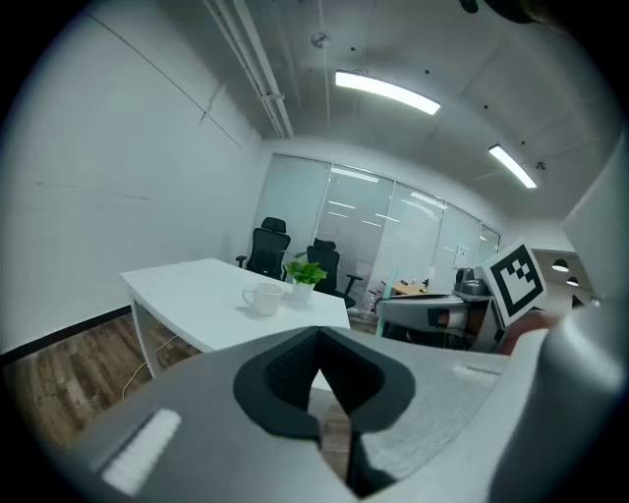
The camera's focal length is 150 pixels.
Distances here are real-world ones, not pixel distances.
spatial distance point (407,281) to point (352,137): 2.68m.
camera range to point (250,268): 1.86m.
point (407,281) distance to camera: 2.22m.
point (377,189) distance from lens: 2.20m.
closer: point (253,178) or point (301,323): Point (301,323).
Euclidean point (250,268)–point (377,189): 2.28m.
